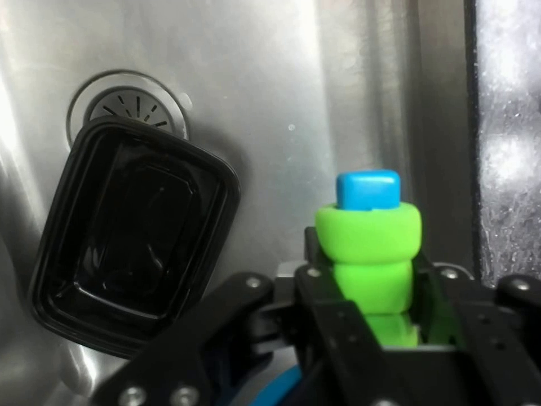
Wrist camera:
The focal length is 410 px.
The black tub seen at <133, 236> appears at a camera distance of 419 millimetres.
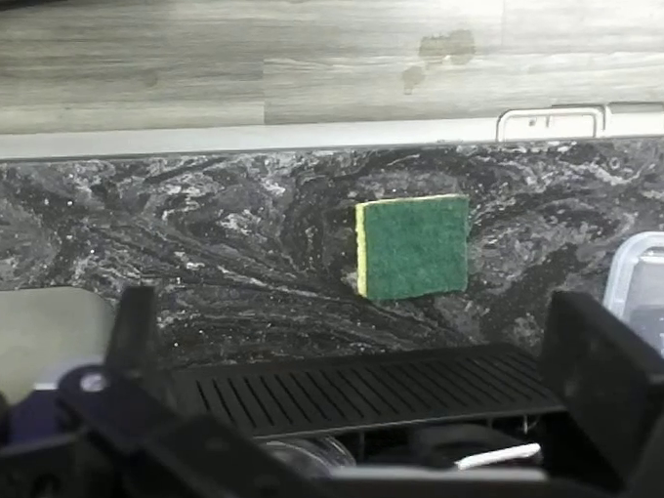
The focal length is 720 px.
The counter seen at <225, 199> appears at a camera distance of 499 millimetres.
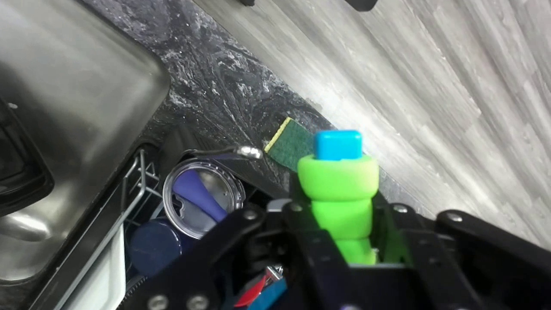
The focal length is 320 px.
The grey plank floor seen at <439, 94> appears at a camera distance of 1969 millimetres.
